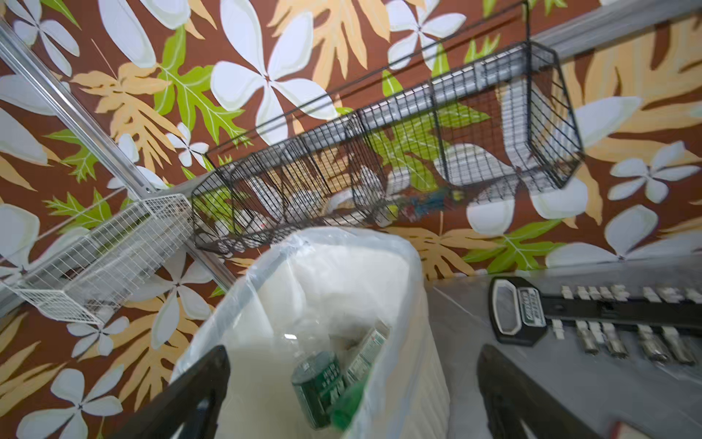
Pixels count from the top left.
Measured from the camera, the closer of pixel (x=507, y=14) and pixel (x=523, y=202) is pixel (x=507, y=14).
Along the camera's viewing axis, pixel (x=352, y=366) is 36.9 centimeters out.
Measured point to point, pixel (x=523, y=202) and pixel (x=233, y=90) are 55.1 centimeters apart.
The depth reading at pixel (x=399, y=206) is 35.8 centimeters.
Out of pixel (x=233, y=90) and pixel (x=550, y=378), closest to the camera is pixel (x=550, y=378).
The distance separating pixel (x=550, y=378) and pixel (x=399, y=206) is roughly 32.9 centimeters.
